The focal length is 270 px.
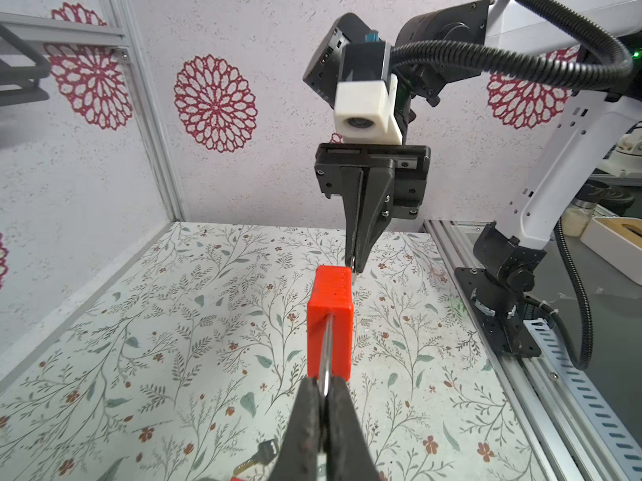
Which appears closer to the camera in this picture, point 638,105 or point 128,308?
point 638,105

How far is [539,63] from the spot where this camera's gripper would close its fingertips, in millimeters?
172

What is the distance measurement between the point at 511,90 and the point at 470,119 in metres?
0.095

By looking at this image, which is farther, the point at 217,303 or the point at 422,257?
the point at 422,257

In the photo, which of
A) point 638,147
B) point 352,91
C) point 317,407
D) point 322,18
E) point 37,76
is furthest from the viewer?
point 638,147

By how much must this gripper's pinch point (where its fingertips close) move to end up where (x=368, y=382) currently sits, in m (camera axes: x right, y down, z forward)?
(0.068, 0.143, 0.297)

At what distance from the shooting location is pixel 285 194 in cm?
76.5

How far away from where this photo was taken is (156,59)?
62.2 cm

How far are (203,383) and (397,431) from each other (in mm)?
271

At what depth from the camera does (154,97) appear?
660 millimetres

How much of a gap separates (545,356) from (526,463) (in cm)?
17.3

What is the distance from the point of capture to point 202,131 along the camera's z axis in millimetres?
697

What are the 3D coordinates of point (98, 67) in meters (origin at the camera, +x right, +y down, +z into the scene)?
(-0.459, -0.335, 0.553)

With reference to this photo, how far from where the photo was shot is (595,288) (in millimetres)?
548

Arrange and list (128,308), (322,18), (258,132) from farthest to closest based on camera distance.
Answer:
(258,132)
(322,18)
(128,308)

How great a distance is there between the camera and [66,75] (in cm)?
49.3

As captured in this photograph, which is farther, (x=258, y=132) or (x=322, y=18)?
(x=258, y=132)

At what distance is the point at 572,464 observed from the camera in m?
0.316

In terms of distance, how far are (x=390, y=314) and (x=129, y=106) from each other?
73.6 centimetres

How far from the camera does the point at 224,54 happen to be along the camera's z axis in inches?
23.90

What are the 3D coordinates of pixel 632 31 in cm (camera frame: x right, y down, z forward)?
(32.5, -20.3, 27.9)

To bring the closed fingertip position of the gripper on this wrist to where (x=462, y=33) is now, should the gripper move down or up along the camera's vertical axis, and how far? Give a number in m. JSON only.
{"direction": "up", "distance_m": 0.225}

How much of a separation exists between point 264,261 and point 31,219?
0.401 meters

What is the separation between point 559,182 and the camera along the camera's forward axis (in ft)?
1.170

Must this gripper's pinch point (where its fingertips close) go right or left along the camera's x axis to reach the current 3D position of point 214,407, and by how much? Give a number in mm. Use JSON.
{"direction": "left", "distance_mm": 143}

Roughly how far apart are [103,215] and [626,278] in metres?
1.132

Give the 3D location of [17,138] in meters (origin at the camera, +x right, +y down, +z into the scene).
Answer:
(-0.482, -0.152, 0.427)
